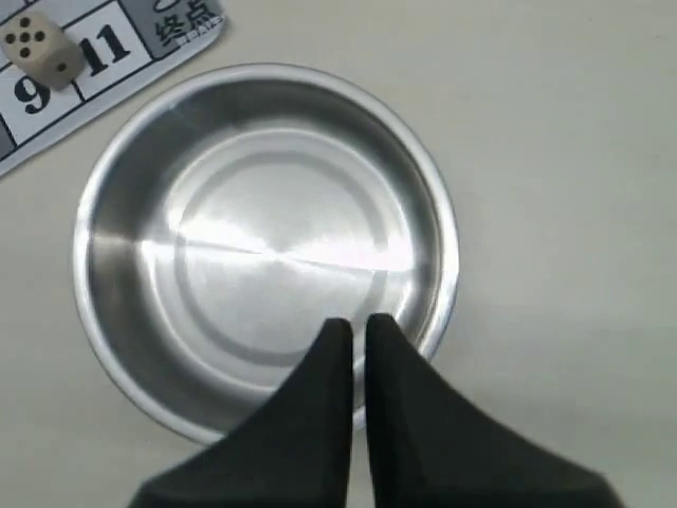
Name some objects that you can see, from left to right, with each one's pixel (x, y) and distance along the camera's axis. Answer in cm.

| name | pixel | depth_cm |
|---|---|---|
| wooden die | [32, 41] | 27.1 |
| numbered game board | [126, 46] | 29.8 |
| silver metal bowl | [242, 210] | 28.3 |

